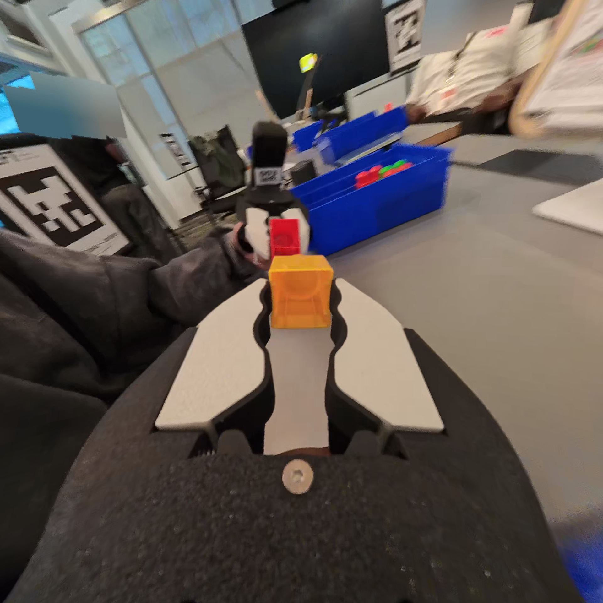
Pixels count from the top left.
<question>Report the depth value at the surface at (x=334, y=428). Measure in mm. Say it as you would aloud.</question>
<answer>two hundred forty-five millimetres</answer>
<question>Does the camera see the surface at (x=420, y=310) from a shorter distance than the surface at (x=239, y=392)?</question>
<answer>no</answer>
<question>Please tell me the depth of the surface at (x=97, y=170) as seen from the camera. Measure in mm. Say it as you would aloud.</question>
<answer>two thousand two hundred seventy millimetres</answer>
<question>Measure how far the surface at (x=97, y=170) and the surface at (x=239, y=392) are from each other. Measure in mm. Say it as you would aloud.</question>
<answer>three thousand ninety-six millimetres</answer>
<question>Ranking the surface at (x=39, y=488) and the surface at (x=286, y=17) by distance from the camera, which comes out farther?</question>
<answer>the surface at (x=286, y=17)</answer>
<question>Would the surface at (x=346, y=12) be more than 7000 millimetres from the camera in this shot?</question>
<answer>no</answer>
